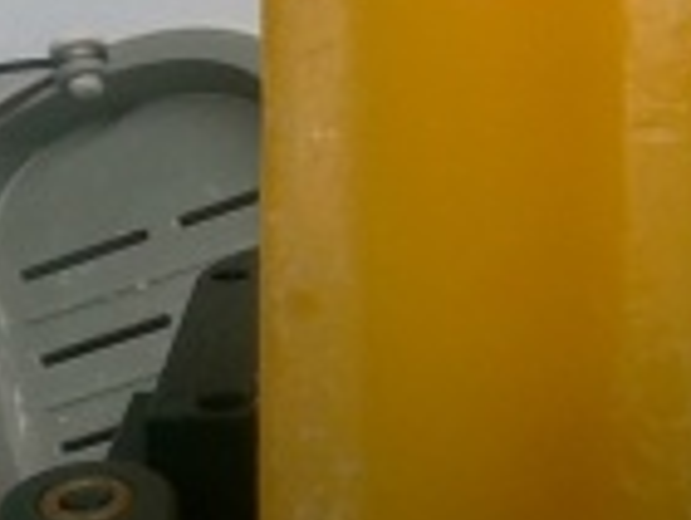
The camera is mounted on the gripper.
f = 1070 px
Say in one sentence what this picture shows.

A close-up of a smooth orange-yellow object filling the right side, with a grey slotted piece and some black parts behind it on the left.

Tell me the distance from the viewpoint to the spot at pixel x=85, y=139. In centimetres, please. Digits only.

19.9

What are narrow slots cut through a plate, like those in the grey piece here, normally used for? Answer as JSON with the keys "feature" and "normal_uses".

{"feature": "narrow slots", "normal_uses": ["letting air or liquid pass through", "giving places to fasten things"]}

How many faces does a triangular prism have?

A triangular prism has five faces.

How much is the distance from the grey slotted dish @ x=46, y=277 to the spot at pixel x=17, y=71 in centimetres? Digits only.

3.7

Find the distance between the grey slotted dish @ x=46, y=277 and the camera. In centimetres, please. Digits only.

19.7

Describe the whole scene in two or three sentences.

A translucent-looking orange-yellow block or panel takes up most of the view, with paler bands along its left and right sides. To its left is a rounded grey piece with dark slots and a small fastener-like knob near its rim. Dark, angular parts sit in the lower left, including one with a brownish ring around a hole, and the image is rather blurry.

